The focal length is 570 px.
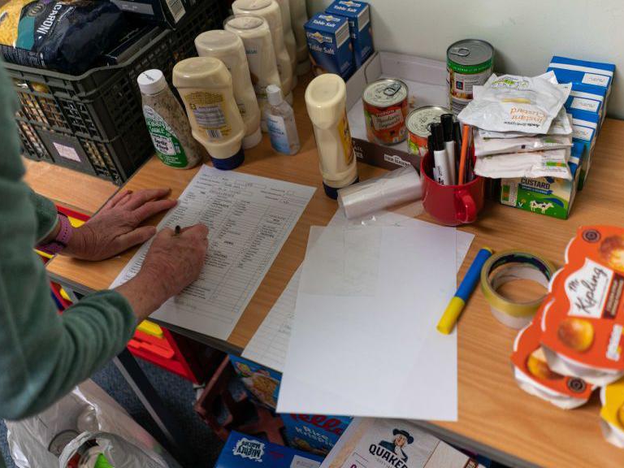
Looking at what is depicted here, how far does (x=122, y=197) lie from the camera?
105 cm

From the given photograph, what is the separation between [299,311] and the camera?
0.83 meters

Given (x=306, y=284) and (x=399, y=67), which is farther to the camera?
(x=399, y=67)

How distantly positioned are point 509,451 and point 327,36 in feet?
2.59

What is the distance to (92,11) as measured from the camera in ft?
3.40

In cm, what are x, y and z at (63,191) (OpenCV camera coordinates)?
(-51, -9, 119)

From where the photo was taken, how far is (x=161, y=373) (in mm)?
1652

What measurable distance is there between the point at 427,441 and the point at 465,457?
0.22 feet

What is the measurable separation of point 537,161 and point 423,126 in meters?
0.24

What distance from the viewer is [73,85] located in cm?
99

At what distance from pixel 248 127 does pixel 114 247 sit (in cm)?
33

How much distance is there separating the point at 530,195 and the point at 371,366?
1.22 ft

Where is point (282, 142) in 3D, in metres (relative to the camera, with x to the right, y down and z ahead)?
(-0.06, -0.17, 1.08)

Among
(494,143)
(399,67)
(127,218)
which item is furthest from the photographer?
(399,67)

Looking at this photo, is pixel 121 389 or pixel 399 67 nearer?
pixel 399 67

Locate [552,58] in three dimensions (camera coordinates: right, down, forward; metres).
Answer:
(0.43, -0.31, 0.99)

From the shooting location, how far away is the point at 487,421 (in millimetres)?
671

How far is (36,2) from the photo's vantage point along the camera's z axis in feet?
3.47

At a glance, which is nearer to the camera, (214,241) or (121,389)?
(214,241)

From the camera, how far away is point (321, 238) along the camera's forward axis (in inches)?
36.6

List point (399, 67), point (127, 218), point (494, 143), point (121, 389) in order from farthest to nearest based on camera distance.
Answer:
point (121, 389) → point (399, 67) → point (127, 218) → point (494, 143)

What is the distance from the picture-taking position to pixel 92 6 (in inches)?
41.5

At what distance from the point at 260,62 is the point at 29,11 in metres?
0.42
